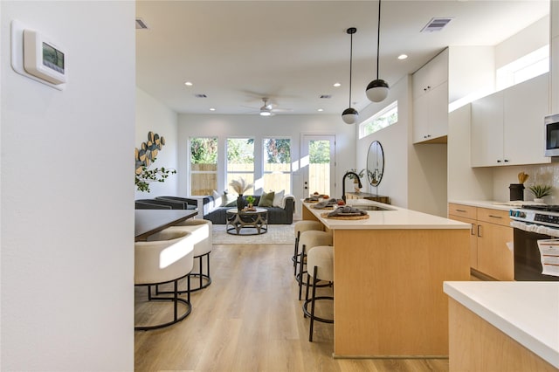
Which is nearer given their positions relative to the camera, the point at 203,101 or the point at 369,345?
the point at 369,345

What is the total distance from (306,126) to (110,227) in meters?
7.47

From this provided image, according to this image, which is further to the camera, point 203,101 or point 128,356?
point 203,101

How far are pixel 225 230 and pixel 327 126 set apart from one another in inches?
155

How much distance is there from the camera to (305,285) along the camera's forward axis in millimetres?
3078

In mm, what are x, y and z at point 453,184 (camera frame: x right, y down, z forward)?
(2271, -17, 3855)

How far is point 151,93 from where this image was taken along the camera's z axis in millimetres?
6125

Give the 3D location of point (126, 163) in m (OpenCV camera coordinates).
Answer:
(-0.55, -0.08, 1.06)

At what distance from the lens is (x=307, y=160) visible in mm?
8125

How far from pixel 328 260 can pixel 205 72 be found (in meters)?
4.04

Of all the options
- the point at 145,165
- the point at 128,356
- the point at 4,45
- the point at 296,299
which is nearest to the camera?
the point at 4,45

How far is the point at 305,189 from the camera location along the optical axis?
812 cm

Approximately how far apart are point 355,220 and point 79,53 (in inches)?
67.9

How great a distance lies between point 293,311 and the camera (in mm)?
2535

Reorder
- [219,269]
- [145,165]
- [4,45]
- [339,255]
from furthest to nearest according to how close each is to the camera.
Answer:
[145,165] > [219,269] > [339,255] > [4,45]

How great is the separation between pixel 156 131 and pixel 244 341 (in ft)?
18.9

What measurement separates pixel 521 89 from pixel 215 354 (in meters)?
3.75

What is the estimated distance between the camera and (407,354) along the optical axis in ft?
6.14

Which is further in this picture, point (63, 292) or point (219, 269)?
point (219, 269)

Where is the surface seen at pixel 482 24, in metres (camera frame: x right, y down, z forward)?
(2.26, -1.80, 3.30)

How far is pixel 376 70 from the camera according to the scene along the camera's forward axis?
15.3ft

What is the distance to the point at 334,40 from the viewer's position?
12.2 feet

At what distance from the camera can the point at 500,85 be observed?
3771 mm
